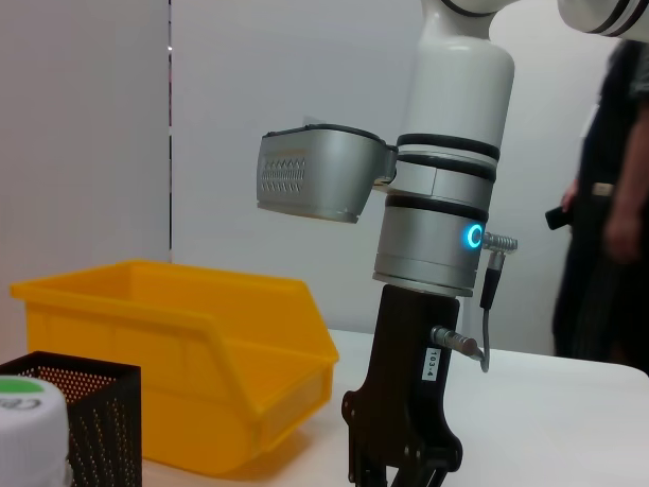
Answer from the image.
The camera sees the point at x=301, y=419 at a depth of 47.9 centimetres.
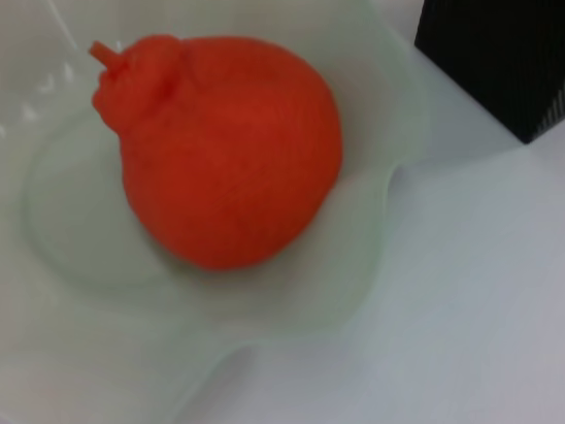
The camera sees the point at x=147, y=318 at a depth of 23.2 centimetres.
